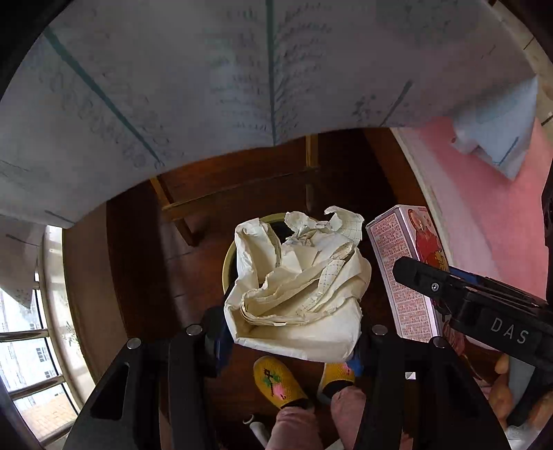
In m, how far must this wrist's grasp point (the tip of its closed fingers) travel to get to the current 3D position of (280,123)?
0.123

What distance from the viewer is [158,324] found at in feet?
2.011

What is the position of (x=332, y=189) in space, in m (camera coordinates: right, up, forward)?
(0.172, 0.160, 0.752)

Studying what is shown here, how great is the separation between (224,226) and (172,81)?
0.634 meters

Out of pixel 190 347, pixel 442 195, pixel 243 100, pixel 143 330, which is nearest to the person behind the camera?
pixel 190 347

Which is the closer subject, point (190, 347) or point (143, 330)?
point (190, 347)

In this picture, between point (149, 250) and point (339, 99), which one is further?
point (149, 250)

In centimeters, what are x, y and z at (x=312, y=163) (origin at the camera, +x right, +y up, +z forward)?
(8.0, 20.5, 60.0)

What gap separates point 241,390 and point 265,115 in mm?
794

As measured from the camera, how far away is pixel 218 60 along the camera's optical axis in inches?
3.42

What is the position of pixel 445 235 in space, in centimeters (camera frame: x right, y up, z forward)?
(36.4, -0.3, 38.5)

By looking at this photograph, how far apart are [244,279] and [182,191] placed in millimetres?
771

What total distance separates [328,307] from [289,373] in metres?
0.652

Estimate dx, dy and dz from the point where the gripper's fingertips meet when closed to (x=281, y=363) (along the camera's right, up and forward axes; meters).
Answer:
(-0.011, -0.385, 0.476)

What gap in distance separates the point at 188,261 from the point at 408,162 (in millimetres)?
733

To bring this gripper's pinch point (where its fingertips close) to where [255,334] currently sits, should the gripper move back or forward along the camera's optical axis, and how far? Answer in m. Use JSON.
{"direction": "back", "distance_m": 0.041}

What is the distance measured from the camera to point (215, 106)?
118 millimetres

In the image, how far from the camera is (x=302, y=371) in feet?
2.017

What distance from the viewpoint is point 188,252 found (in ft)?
2.222

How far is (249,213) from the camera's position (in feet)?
2.357

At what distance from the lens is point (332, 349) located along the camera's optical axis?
0.080 m

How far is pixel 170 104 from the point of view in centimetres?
10.3

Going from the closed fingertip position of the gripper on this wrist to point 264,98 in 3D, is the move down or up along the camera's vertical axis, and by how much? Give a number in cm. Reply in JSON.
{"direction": "up", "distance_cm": 12.7}

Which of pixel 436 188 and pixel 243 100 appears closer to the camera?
pixel 243 100

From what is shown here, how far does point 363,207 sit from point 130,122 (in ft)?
2.484

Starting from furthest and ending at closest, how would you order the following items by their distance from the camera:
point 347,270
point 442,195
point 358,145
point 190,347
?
point 358,145 > point 442,195 > point 347,270 > point 190,347

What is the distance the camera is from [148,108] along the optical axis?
0.322 ft
